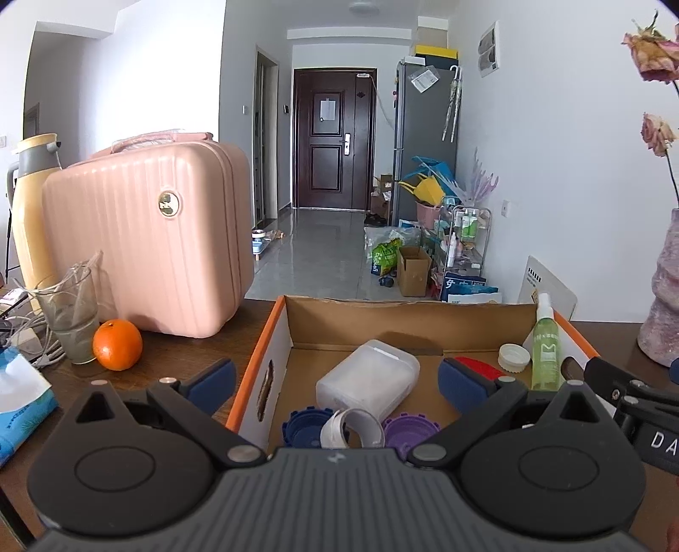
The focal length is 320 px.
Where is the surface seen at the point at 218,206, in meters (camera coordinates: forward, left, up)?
(0.310, 0.125, 0.080)

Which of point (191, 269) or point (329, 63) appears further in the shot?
point (329, 63)

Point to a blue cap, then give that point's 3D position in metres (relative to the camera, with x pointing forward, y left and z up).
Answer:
(304,427), at (0.243, 0.028, -0.119)

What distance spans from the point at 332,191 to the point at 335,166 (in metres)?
0.369

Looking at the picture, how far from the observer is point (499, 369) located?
1.083ft

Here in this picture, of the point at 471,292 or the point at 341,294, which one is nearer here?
the point at 471,292

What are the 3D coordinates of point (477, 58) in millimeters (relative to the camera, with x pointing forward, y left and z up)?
(1715, -1017, 1635)

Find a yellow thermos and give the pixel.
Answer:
[30, 204]

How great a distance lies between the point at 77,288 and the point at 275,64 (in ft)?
12.876

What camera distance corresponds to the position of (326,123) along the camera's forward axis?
405.1 cm

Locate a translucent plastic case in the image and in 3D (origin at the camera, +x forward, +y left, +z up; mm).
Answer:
(367, 382), at (264, -26, -86)

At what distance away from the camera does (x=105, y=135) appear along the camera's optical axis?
223.1 cm

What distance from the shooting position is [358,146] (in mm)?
4142

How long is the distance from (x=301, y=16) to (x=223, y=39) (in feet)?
5.496

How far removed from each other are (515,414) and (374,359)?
20.9 centimetres

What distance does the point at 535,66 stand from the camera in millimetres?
986

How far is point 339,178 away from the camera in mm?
4372

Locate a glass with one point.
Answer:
(70, 314)

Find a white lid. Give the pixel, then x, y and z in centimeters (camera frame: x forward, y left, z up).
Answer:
[514, 358], at (32.4, -20.8, -8.8)

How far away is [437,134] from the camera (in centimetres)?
247.1

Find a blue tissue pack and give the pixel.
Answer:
(21, 404)

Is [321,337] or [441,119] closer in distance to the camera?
[321,337]

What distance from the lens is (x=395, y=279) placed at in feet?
7.745
